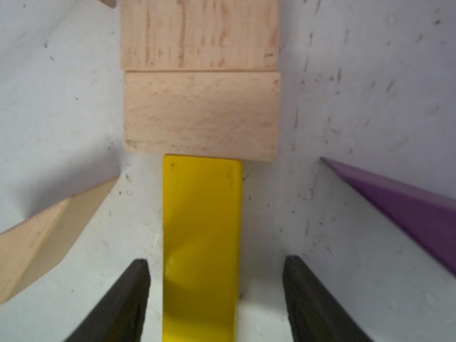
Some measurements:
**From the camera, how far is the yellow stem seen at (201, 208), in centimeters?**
Close to 9.4 centimeters.

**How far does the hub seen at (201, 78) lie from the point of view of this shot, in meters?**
About 0.088 meters from the camera.

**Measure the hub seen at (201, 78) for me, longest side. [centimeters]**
close to 6.2 centimeters

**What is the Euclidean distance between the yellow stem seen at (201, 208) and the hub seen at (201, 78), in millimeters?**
Approximately 48 millimeters.

